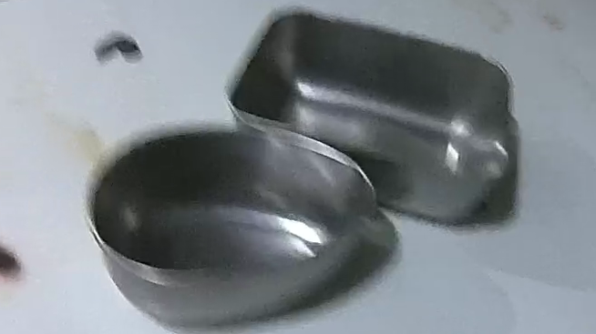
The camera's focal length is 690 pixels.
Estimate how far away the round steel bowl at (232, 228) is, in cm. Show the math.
Physical span ≈ 8.6 cm
Edges: (226, 126), (254, 322)
Span in pixels = √((254 − 226)² + (322 − 126)²) = 198 px
Depth = focal length × physical span ÷ span in pixels = 690 × 8.6 ÷ 198 = 30.0 cm
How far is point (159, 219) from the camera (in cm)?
29.5
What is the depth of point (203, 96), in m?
0.378
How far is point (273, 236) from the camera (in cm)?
31.6
